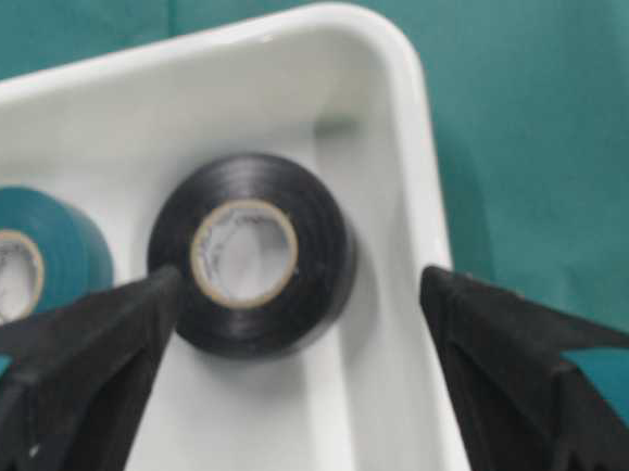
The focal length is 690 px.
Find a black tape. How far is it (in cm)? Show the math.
Position in the image: (282, 325)
Edge pixels: (188, 286), (341, 215)
Size in pixels = √((341 - 188)² + (286 - 215)²) = 169 px
Real size ≈ 5.4 cm
Depth = focal length · real size / size in pixels = 690 · 5.4 / 169 = 22.0 cm
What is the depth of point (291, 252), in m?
0.219
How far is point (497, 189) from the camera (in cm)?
22.7
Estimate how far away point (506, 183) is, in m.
0.226
